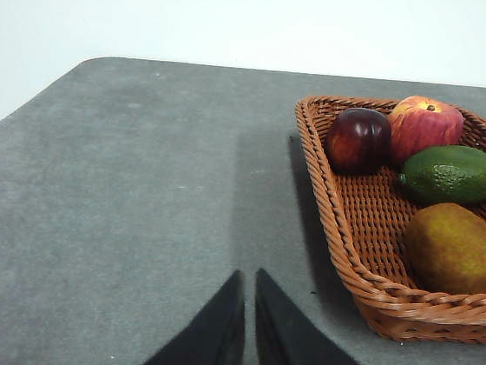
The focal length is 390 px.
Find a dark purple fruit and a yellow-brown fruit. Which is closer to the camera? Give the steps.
Dark purple fruit: at (358, 139), depth: about 36.5 cm
Yellow-brown fruit: at (458, 249), depth: about 24.5 cm
Depths: 24.5 < 36.5
Closer to the camera: yellow-brown fruit
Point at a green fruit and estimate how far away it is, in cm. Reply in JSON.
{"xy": [449, 174], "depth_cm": 32.8}
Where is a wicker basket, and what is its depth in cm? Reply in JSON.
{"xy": [348, 239], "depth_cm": 22.9}
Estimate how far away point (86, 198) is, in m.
0.347
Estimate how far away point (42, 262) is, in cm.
27.9
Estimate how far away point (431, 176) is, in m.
0.332
